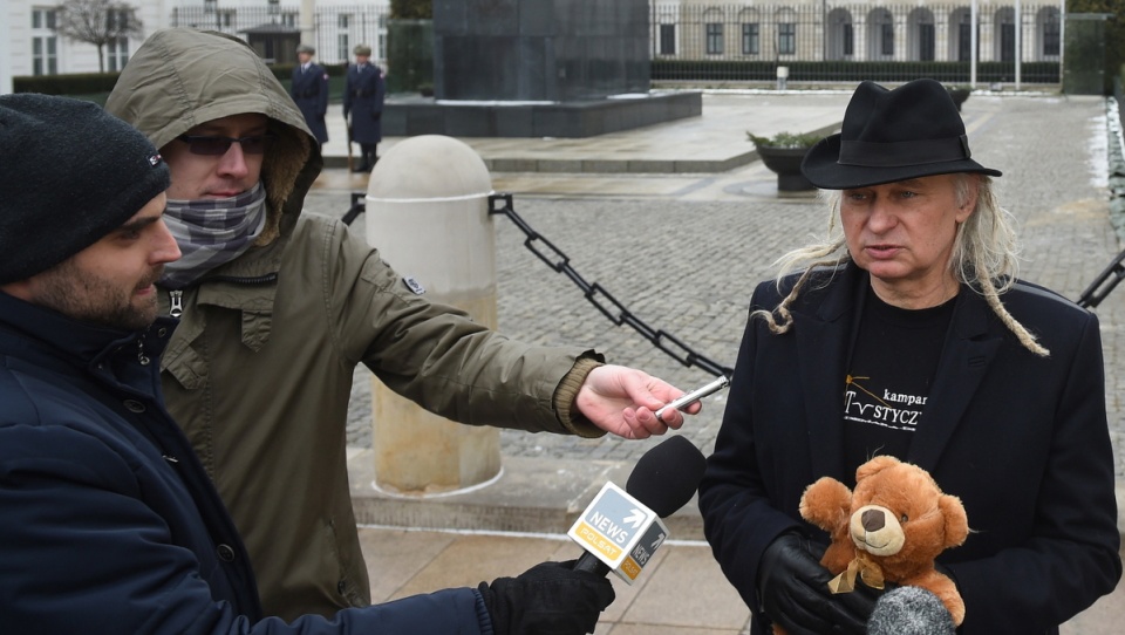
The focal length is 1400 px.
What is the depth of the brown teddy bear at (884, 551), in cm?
240.8
